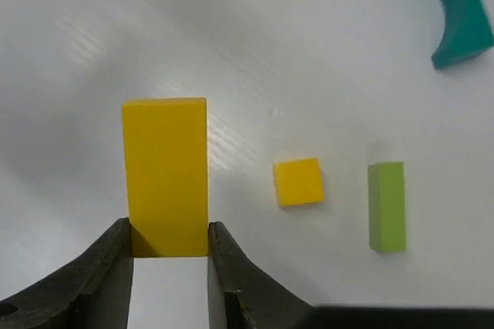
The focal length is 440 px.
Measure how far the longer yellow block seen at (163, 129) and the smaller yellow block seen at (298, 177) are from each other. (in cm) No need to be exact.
It comes to 14 centimeters.
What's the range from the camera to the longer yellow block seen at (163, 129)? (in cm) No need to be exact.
The depth is 13 centimeters.
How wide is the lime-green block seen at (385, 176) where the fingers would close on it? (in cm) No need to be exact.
Probably around 2 centimeters.
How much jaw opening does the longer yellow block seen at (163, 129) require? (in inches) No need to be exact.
Something like 1 inch.
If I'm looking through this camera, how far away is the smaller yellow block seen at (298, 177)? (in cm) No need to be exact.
The smaller yellow block seen at (298, 177) sits about 25 centimeters away.
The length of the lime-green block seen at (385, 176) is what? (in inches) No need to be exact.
It measures roughly 2 inches.
